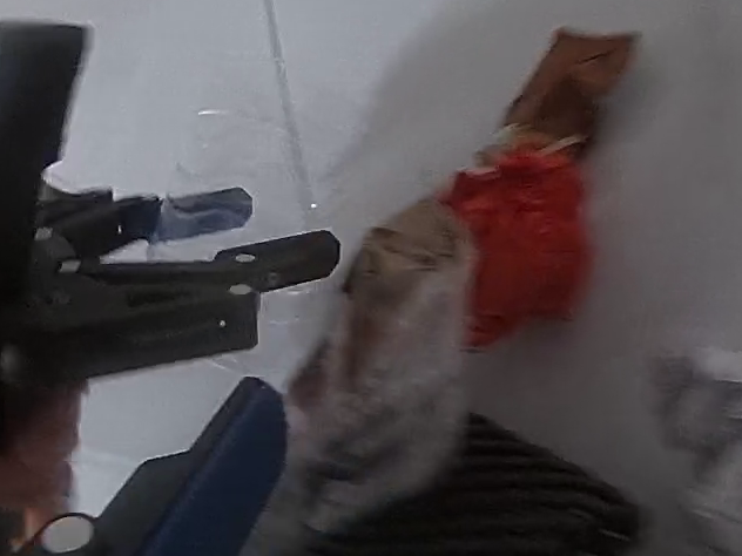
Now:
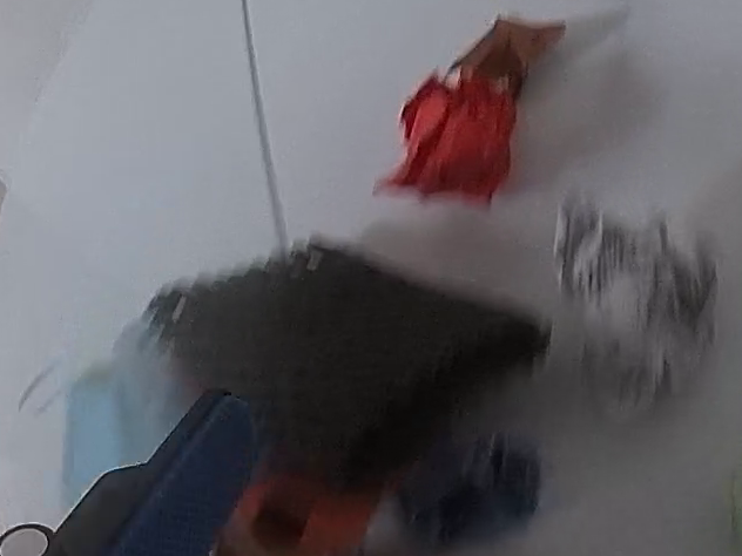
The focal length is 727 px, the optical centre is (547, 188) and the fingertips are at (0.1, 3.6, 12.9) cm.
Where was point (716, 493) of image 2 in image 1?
out of view
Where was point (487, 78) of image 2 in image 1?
[544, 138]
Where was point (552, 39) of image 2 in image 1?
[623, 57]
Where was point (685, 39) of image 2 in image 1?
out of view
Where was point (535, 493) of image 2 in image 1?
out of view
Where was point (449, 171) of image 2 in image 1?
[506, 292]
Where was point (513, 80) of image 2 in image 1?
[581, 132]
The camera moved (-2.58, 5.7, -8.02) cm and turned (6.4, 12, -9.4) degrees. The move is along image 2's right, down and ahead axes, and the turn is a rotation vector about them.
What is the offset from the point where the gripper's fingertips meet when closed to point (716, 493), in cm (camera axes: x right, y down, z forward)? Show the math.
Same point in image 1: out of view, so can't triangulate
Estimated depth ≈ 22.1 cm
Right of the camera ≈ 5.6 cm
Down from the camera ≈ 10.1 cm
From the fingertips = (right, down, depth) - fingertips = (5.6, 10.1, 22.1) - (0.1, 3.6, 12.9) = (5.5, 6.5, 9.2) cm
Between the fingers? no
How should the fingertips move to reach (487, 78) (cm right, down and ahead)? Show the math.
Same point in image 1: (544, 138)
Lens distortion: small
Without the rotation = (544, 138) rotated by (-6.4, -12, 9.4) degrees = (392, 207)
Parallax in y = 207 - 78 = 129 px
Pixels from centre = 207 - 188 = 19 px
Depth = (focal length * move down - pixels from centre * move ahead) / parallax = (727 * 5.7 - 19 * (-8.02)) / 129 = (4143.9 - (-152.38)) / 129 = 4296.28 / 129 = 33.3 cm
Right of the camera = (x - centre x) * depth / focal length = (487 - 547) * 33.3 / 727 = -2.7 cm
Down from the camera = (y - centre y) * depth / focal length = (78 - 188) * 33.3 / 727 = -5.0 cm
From the fingertips = (right, down, depth) - fingertips = (-2.7, -5.0, 33.3) - (0.1, 3.6, 12.9) = (-2.8, -8.6, 20.4) cm
Between the fingers? no
